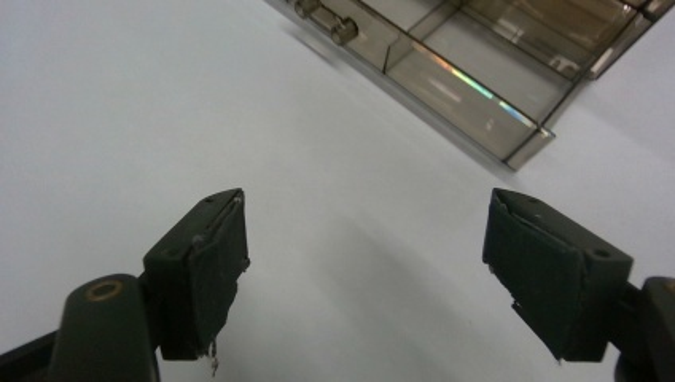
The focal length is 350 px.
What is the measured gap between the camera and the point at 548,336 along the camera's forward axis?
7.2 centimetres

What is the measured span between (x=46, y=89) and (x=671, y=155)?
0.304 m

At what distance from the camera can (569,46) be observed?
0.190m

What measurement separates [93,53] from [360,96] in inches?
5.43

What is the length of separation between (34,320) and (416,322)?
13.9 centimetres

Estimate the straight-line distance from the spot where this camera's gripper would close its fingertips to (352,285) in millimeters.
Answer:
39

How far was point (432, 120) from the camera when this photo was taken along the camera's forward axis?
0.557 feet

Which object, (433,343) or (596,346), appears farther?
(433,343)

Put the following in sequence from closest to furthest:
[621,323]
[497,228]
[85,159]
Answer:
[621,323] < [497,228] < [85,159]

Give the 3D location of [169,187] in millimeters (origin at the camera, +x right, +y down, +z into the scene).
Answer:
(-71, -2, 147)

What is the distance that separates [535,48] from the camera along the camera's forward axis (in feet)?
0.626

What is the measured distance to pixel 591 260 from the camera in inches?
2.46

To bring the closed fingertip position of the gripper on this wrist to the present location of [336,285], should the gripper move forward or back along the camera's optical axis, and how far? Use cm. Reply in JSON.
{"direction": "forward", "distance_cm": 2.3}

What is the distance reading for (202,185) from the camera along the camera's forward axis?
14.9 centimetres

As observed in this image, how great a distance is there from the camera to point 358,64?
182 millimetres

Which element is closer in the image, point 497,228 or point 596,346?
point 596,346

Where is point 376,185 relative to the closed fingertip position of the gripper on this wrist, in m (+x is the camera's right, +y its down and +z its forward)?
(0.009, -0.009, 0.042)

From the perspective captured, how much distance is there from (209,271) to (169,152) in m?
0.103

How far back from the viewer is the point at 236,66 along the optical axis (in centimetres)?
17.7

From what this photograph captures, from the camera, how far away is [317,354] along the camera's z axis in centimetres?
12.5

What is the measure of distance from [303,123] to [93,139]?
95 millimetres

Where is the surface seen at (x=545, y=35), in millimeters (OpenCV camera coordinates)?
(117, -87, 193)

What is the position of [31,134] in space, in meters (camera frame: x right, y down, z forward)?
(-0.137, -0.025, 0.154)

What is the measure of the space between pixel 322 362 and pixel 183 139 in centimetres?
11.2

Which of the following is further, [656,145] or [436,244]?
[656,145]

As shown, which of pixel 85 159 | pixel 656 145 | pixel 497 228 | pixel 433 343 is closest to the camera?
pixel 497 228

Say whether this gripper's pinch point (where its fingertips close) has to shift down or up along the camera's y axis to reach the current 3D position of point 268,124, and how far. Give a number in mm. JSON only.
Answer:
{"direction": "up", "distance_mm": 38}
